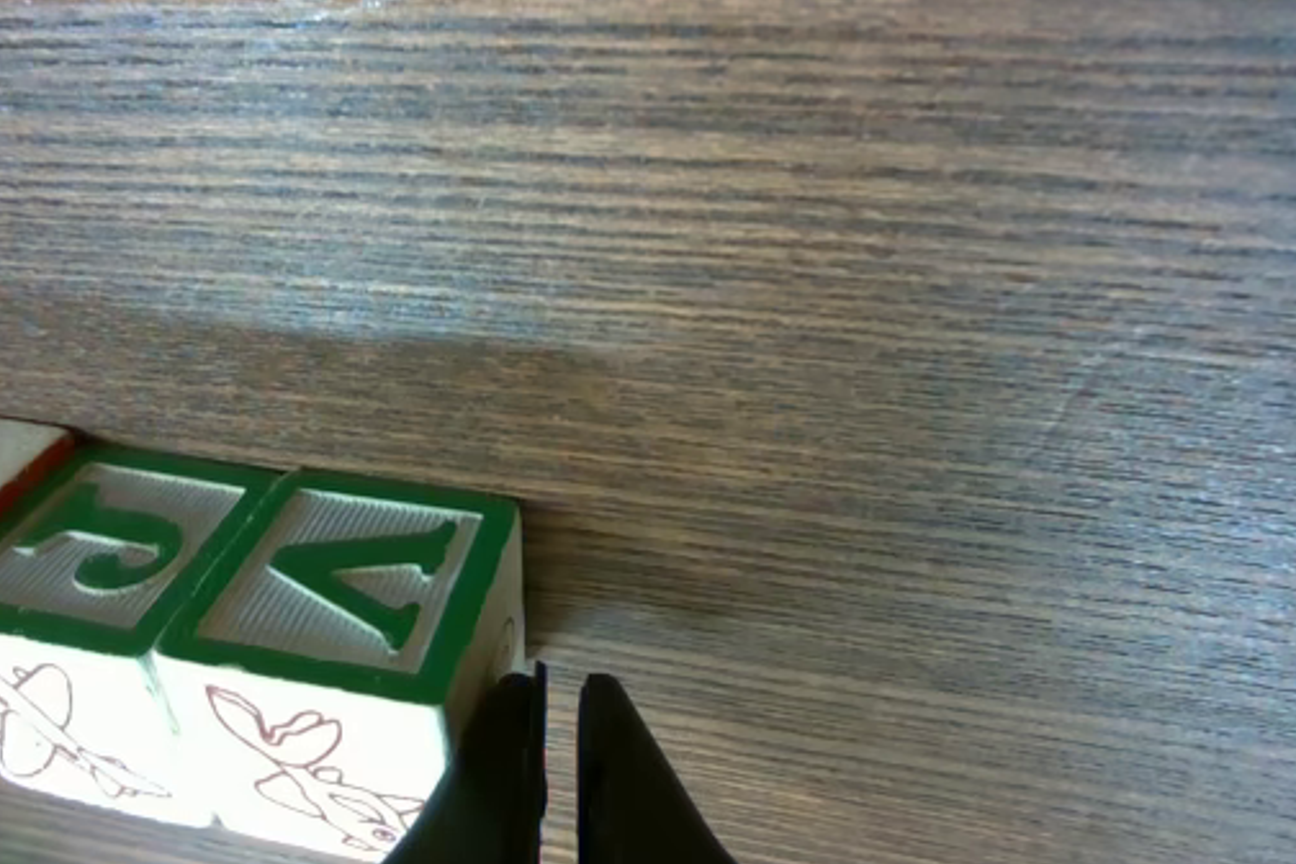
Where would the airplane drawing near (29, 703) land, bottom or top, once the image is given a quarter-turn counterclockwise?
bottom
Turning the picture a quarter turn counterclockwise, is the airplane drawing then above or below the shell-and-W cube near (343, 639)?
below
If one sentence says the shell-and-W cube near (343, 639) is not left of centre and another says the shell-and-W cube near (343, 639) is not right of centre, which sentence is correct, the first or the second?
the second
